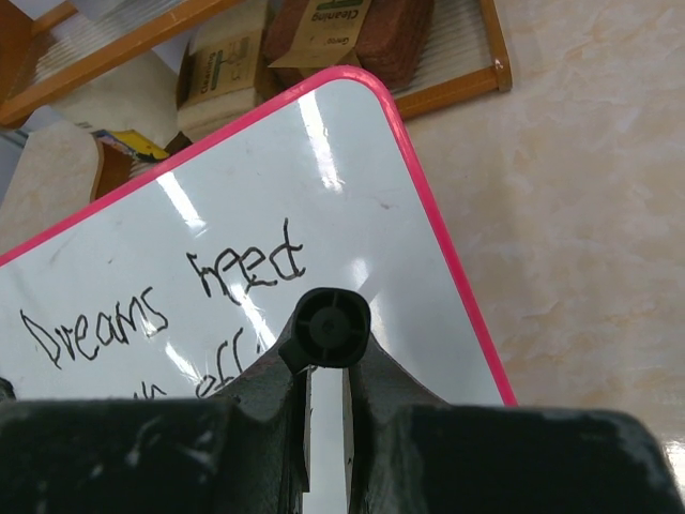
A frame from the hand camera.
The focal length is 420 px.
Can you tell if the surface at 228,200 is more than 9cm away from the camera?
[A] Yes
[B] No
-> A
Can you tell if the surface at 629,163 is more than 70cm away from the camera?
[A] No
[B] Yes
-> A
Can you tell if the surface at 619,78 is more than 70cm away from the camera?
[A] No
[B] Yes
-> A
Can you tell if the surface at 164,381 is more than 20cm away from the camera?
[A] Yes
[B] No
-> A
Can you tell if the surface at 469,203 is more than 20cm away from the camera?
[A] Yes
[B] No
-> A
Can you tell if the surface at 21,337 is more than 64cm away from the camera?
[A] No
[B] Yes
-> A
